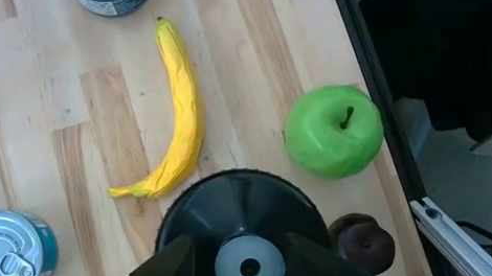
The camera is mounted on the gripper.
In terms of distance to the camera, between the can located at (2,246) and the black disc located at (242,202) the larger belongs to the can.
The breadth of the green apple located at (333,125) is about 7.5 cm.
Straight-line distance, the can located at (2,246) to the green apple located at (333,125): 29.8 cm.
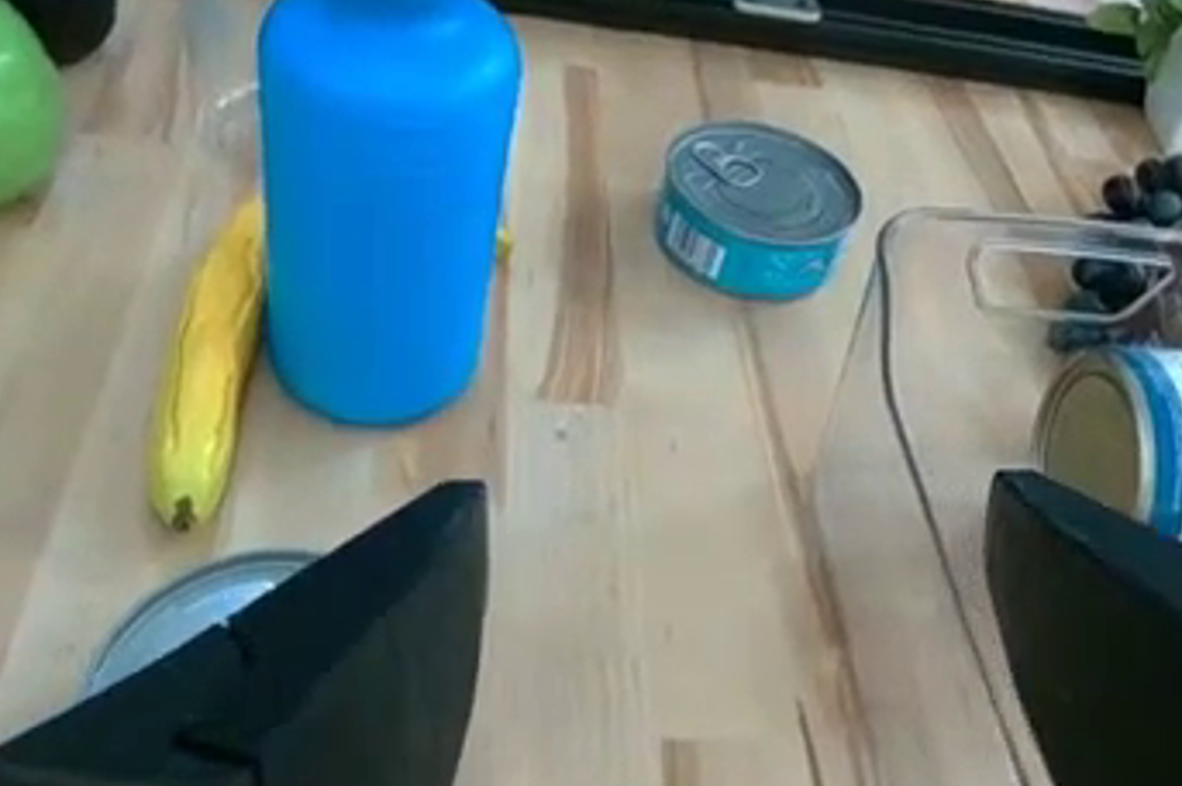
In terms of distance to the camera, between the blue bottle located at (391,63) and the tin can located at (756,212) the larger belongs to the tin can.
The breadth of the tin can located at (756,212) is about 7.8 cm.
Straight-line distance, the blue bottle located at (391,63) to the tin can located at (756,212): 20.3 cm.
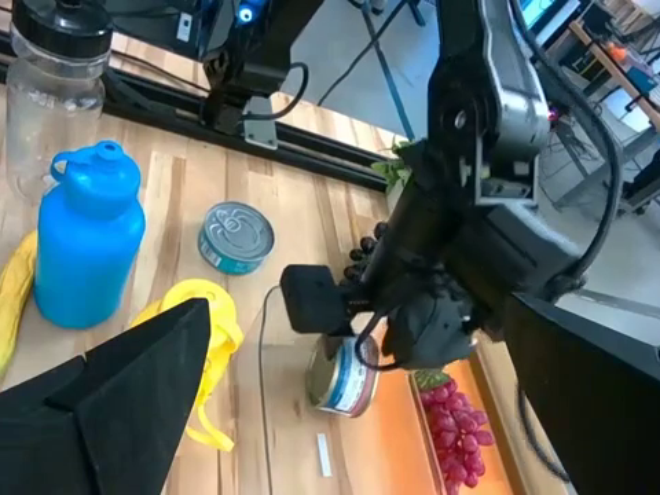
In terms of distance to the camera, between the tin can located at (237,238) and the tuna can located at (341,380) the larger belongs to the tin can.
Straight-line distance, the tuna can located at (341,380) to the tin can located at (237,238): 20.4 cm.
